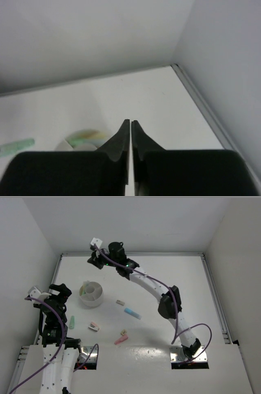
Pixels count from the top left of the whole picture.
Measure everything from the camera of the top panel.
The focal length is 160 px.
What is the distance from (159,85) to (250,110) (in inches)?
11.50

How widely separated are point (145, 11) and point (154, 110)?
1.120 feet

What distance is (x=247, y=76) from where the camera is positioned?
0.453 meters

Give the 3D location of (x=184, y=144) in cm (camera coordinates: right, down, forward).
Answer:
(15.2, 13.3, 47.5)

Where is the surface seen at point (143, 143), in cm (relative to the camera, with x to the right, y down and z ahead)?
(0.5, 2.4, 8.9)

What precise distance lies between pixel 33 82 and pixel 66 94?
0.653ft

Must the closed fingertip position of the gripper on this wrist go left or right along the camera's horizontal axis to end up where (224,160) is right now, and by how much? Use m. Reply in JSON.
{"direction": "right", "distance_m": 0.022}

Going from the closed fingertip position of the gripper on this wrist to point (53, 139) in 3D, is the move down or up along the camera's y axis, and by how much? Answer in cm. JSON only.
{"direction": "down", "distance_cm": 8.7}

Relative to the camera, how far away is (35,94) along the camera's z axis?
50.5 cm

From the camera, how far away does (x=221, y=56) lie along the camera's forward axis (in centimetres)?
52.1

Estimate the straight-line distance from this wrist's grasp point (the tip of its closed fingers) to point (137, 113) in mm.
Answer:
367

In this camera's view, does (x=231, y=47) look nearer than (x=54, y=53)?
Yes

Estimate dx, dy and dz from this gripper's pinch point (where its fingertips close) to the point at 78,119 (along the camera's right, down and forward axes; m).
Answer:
(-0.162, 0.037, 0.327)

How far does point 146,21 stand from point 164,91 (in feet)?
0.869

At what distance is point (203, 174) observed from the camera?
0.031m

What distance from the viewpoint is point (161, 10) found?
56.6 cm

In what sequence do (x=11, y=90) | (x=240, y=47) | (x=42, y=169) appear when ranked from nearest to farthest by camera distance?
(x=42, y=169) < (x=240, y=47) < (x=11, y=90)

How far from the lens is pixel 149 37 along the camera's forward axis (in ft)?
2.135

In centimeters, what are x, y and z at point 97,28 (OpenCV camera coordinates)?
(-12.2, -23.9, 53.7)

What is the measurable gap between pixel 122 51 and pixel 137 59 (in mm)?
93

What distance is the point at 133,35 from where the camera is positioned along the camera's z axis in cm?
61.5

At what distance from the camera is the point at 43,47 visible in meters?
0.520

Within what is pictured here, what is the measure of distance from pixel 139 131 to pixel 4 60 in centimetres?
59.3

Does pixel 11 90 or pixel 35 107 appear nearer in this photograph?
pixel 35 107

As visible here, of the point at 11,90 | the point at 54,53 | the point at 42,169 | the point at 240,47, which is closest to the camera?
the point at 42,169

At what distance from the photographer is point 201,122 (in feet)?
1.719

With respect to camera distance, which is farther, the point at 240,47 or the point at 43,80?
the point at 43,80
